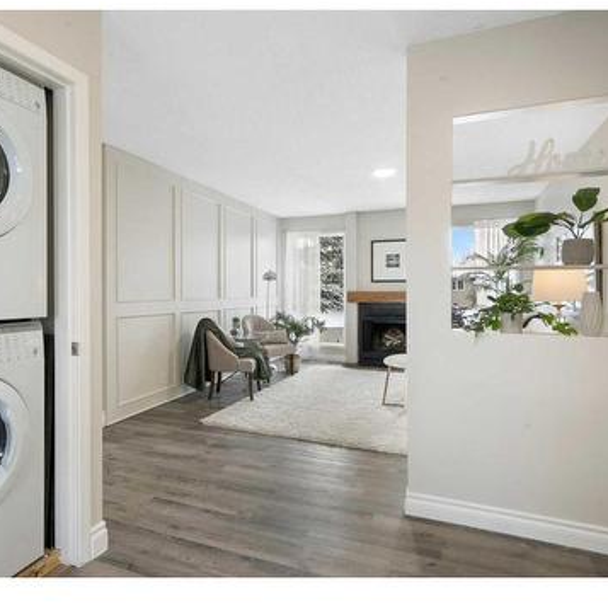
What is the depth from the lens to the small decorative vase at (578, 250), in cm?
204.1
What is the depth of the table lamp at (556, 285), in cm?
215.6
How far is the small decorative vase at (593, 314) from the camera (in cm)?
197.2
